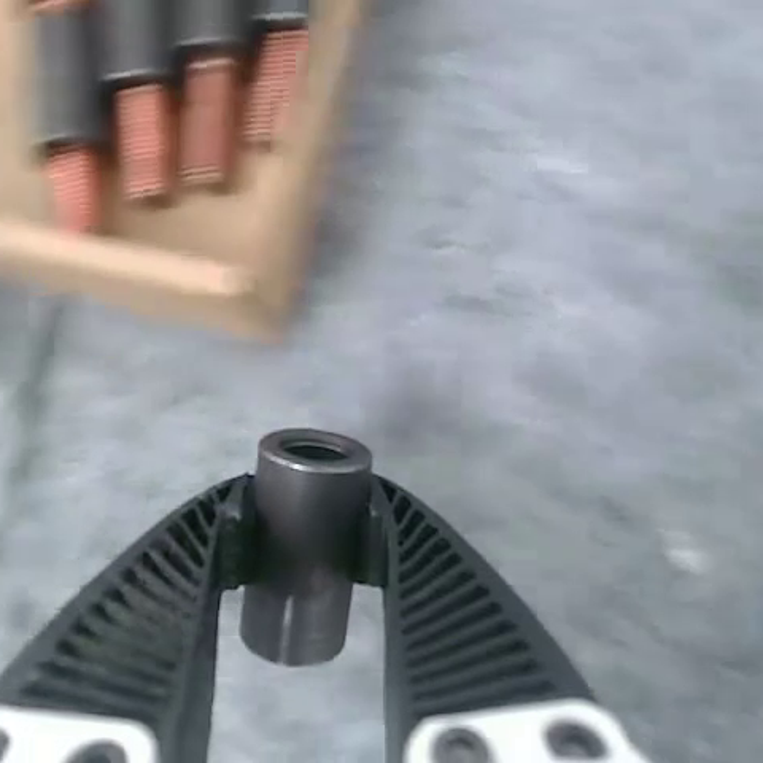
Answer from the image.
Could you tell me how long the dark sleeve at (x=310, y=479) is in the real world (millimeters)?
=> 40 mm.
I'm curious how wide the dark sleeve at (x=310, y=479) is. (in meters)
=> 0.018 m.
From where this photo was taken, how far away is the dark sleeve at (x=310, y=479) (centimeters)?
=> 11.4 cm.
